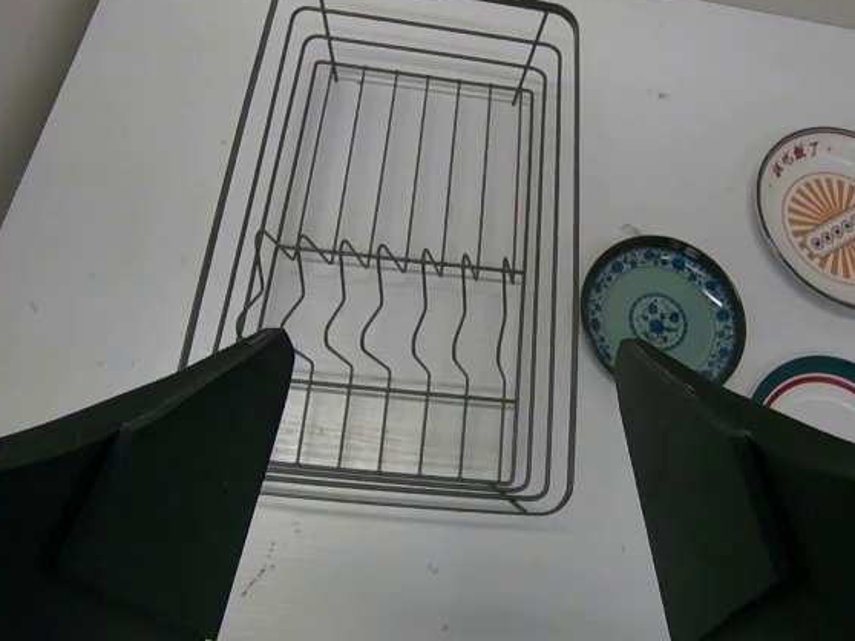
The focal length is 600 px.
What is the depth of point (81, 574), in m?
0.07
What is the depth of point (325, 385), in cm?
48.0
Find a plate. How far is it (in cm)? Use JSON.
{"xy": [854, 223], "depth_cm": 59.9}
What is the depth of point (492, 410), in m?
0.49
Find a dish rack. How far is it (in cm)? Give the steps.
Pixel: (394, 223)
Edges: (213, 225), (577, 253)
Span in the image = √((577 - 213)² + (253 - 225)²) = 365 px
Physical span ≈ 32.1 cm
Distance = focal length × physical span / span in the image = 600 × 32.1 / 365 = 52.8 cm
